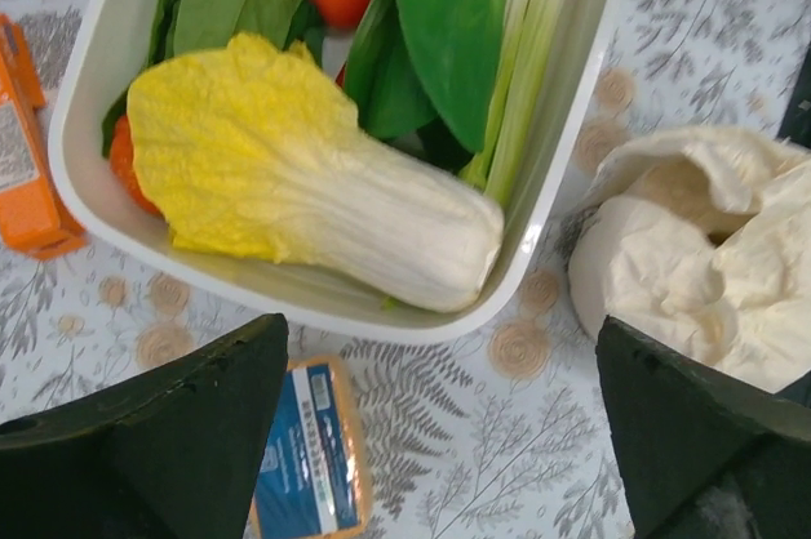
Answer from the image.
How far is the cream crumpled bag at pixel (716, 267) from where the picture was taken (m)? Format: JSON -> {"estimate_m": 0.257}
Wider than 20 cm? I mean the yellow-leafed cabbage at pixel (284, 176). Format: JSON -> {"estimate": false}
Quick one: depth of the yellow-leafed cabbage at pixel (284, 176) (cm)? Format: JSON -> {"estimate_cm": 28.6}
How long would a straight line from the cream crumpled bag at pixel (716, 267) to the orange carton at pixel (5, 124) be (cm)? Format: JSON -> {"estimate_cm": 43.0}
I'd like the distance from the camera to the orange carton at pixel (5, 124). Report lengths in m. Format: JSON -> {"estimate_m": 0.353}
